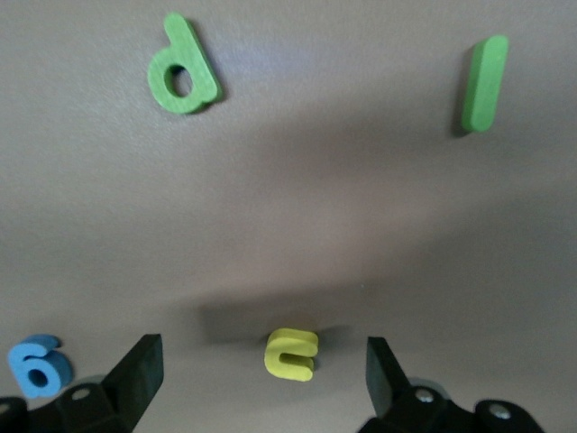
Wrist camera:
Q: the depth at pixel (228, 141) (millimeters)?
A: 141
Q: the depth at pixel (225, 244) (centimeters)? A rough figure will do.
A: 15
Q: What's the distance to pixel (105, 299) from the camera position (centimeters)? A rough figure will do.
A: 17
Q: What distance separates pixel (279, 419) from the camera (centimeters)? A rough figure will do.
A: 18
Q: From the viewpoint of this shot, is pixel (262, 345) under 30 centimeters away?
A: Yes.
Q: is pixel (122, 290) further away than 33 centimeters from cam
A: No.
